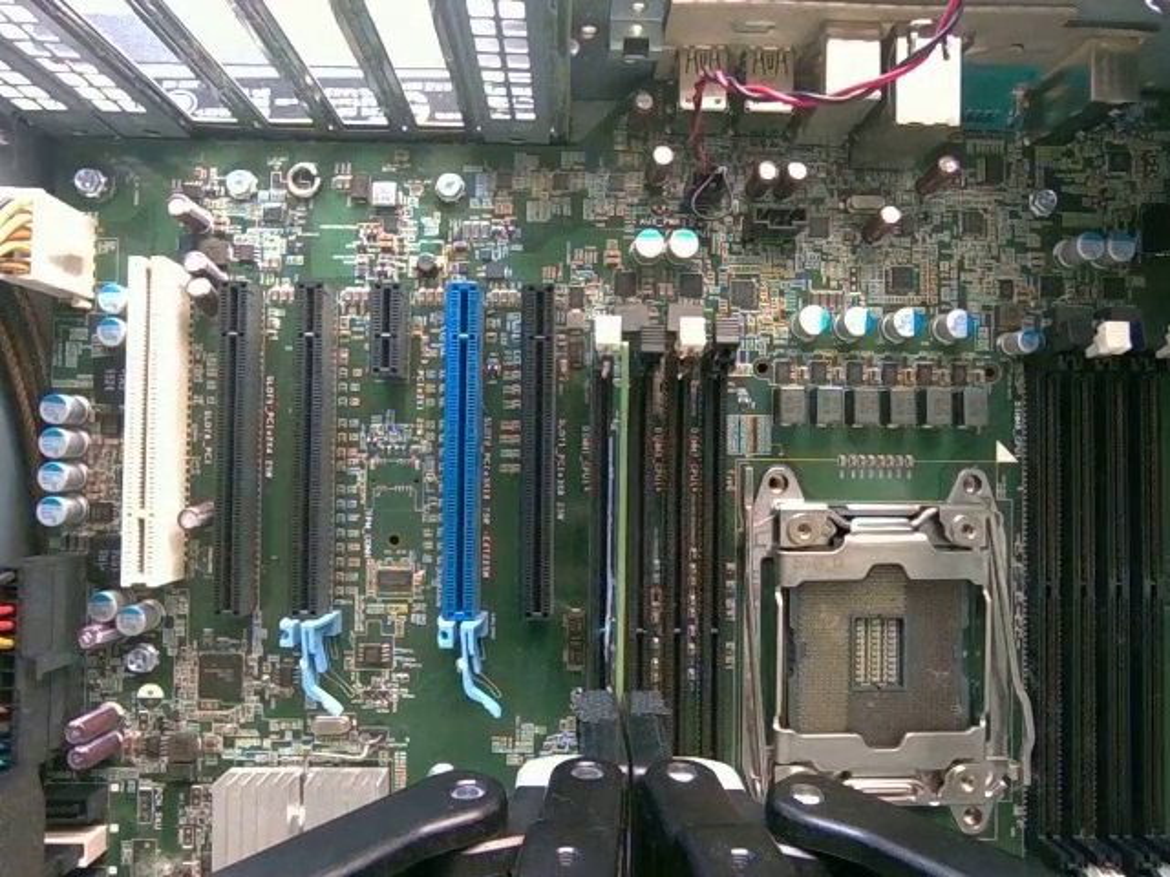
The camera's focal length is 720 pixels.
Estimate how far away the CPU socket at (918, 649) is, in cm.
20.9
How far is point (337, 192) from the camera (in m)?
0.20
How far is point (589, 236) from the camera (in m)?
0.21
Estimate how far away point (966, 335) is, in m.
0.20
